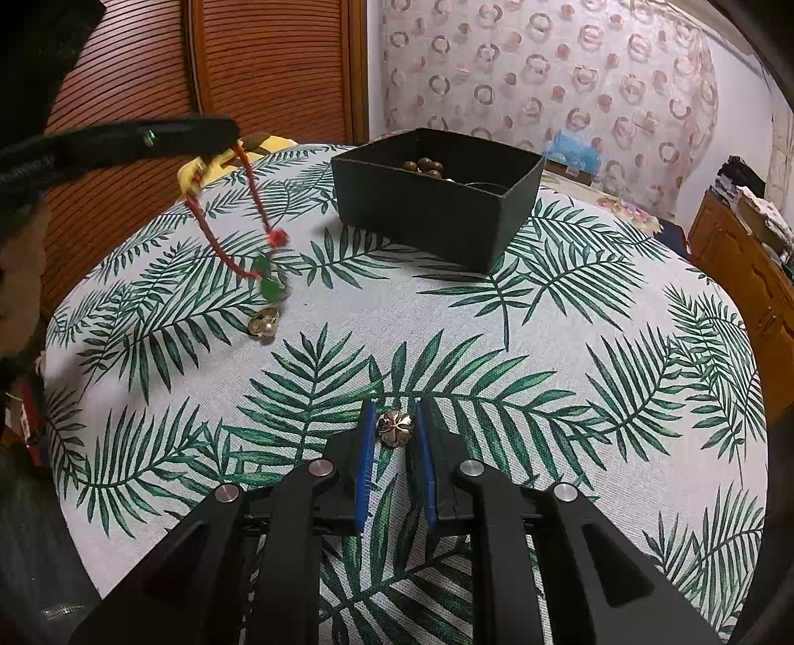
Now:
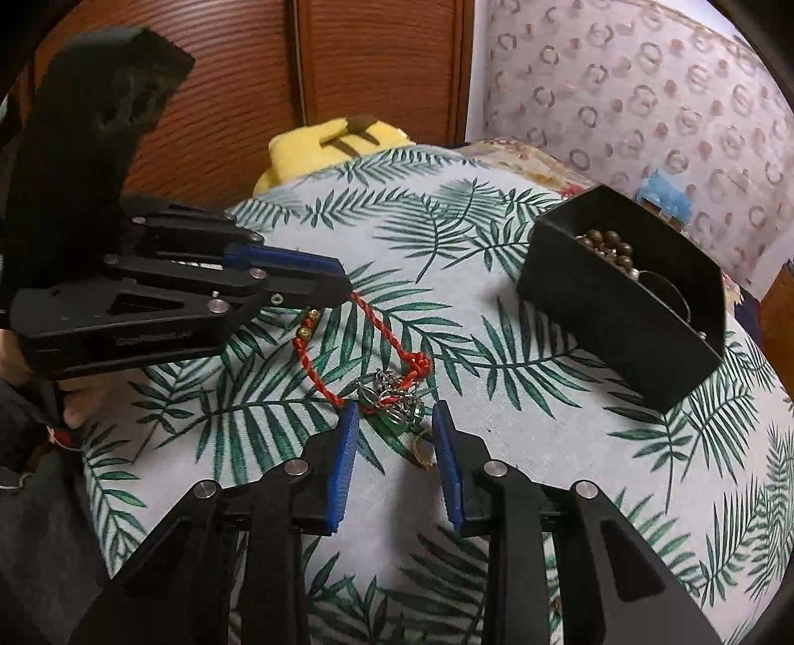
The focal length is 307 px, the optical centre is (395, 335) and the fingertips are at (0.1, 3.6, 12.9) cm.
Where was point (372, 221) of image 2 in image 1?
[243, 206]
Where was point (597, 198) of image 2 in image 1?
[416, 138]
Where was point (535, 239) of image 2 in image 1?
[336, 174]
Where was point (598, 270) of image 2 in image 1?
[384, 175]
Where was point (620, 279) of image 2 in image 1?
[409, 177]
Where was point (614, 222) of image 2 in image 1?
[437, 153]
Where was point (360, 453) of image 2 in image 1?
[216, 336]
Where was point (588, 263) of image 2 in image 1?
[375, 173]
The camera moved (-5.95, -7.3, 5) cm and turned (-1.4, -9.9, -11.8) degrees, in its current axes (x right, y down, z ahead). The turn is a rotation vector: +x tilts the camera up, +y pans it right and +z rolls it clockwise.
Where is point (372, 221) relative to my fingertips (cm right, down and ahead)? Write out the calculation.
Same point in image 1: (243, 206)
Lens distortion: too large to triangulate
Depth by eye ≈ 23.9 cm
Right of the camera ≈ -1.8 cm
Down from the camera ≈ -9.3 cm
Offset = (right, down, depth) - fingertips = (-1.8, -9.3, 23.9) - (0.1, 3.6, 12.9) = (-1.9, -12.9, 11.0) cm
If I closed now, would that point be between the fingertips? no
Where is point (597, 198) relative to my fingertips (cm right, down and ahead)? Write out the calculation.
Same point in image 1: (416, 138)
Lens distortion: too large to triangulate
Depth by eye ≈ 18.8 cm
Right of the camera ≈ 16.3 cm
Down from the camera ≈ -11.0 cm
Offset = (right, down, depth) - fingertips = (16.3, -11.0, 18.8) - (0.1, 3.6, 12.9) = (16.2, -14.6, 5.9) cm
If I closed now, would that point be between the fingertips? no
